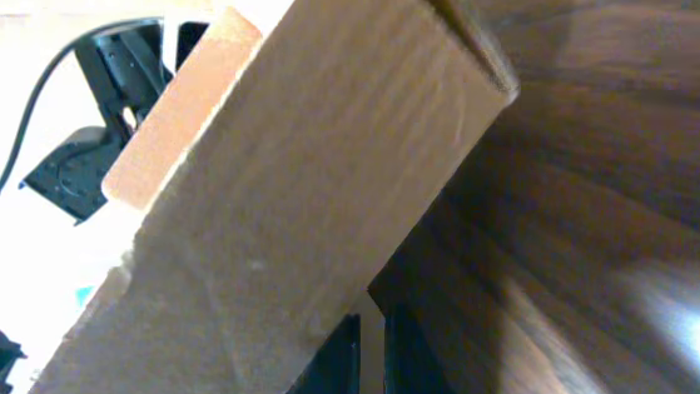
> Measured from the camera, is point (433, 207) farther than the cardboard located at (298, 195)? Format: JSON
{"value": true}
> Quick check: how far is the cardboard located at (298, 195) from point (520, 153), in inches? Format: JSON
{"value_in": 1.8}
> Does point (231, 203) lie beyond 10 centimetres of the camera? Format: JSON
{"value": false}
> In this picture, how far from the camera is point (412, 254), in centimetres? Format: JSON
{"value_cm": 13.8}
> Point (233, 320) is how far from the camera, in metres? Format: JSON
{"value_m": 0.076}
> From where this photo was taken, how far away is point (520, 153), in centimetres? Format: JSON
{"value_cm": 8.1}
